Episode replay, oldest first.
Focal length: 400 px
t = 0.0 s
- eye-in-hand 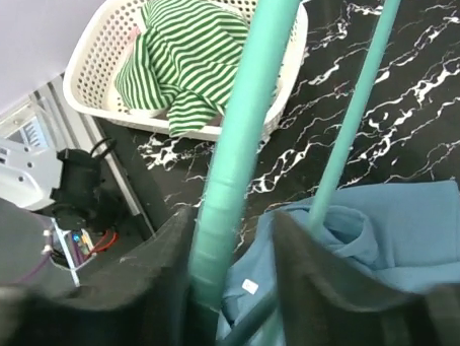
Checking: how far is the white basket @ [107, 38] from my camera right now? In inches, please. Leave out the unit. 26.3
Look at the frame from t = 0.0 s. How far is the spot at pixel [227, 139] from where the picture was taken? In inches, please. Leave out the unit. 4.0
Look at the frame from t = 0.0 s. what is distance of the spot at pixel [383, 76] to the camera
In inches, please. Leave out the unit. 22.2
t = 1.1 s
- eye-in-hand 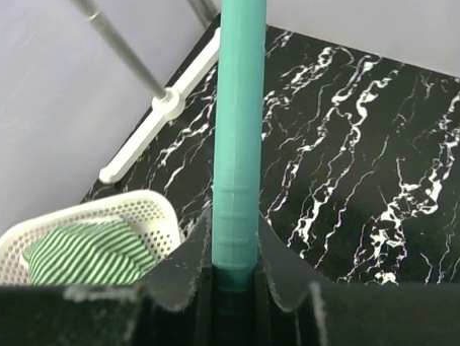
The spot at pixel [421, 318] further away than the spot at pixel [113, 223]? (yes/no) no
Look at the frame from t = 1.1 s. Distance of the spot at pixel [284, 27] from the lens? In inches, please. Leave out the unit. 29.2
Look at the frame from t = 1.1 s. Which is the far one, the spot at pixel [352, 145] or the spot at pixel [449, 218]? spot at pixel [352, 145]
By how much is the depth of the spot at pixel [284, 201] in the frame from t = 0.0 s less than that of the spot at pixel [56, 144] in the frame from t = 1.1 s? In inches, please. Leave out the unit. 6.4
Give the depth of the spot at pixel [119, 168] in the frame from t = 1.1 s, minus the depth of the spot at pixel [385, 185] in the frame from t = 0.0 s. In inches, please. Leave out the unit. 8.7
